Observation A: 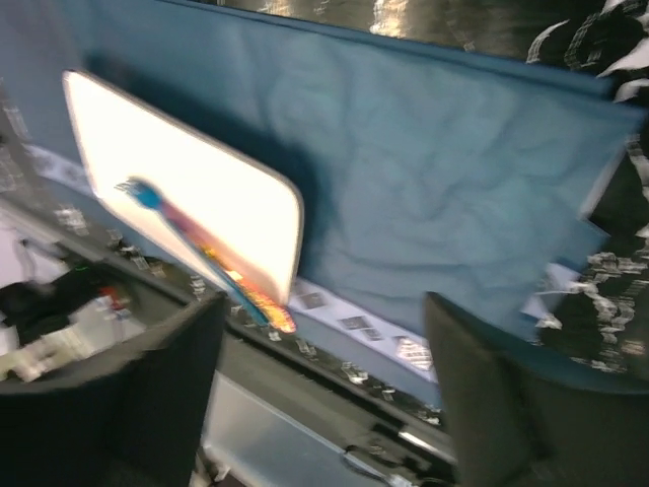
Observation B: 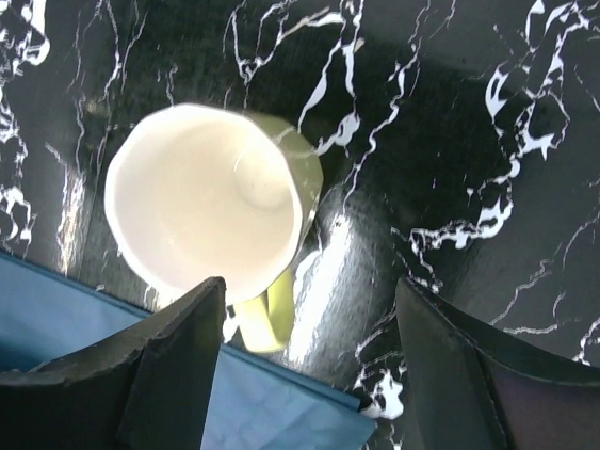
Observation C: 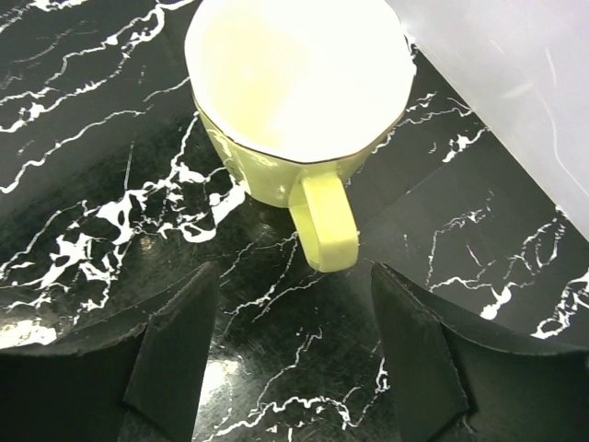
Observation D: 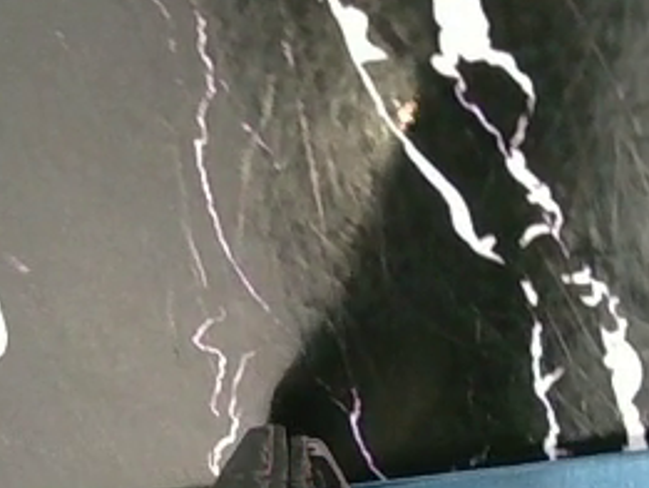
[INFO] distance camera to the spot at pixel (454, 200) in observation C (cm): 24.6
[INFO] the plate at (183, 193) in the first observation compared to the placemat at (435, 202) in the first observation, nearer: placemat
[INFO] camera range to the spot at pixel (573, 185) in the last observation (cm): 12.5
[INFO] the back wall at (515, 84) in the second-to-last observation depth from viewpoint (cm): 21.8
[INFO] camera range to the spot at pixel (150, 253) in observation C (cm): 22.4
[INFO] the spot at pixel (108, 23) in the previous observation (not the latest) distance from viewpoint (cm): 25.0
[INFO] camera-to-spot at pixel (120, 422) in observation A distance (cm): 7.2
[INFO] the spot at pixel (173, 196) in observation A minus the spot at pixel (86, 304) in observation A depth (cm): -24.2
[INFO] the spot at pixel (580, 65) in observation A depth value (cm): 17.3
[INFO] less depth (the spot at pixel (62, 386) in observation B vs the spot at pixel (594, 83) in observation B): spot at pixel (62, 386) in observation B
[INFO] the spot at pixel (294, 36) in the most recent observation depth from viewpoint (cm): 12.8
